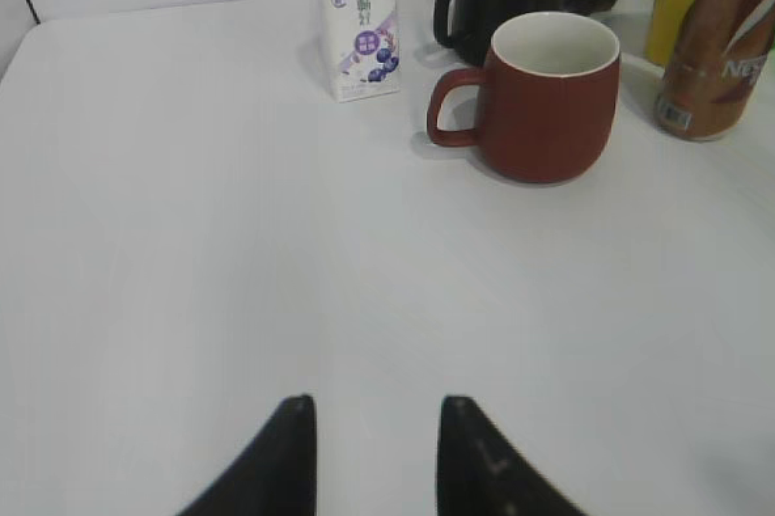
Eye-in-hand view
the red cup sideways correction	4.2 in to the right
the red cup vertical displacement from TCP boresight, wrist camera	1.6 in up
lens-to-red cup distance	15.0 in
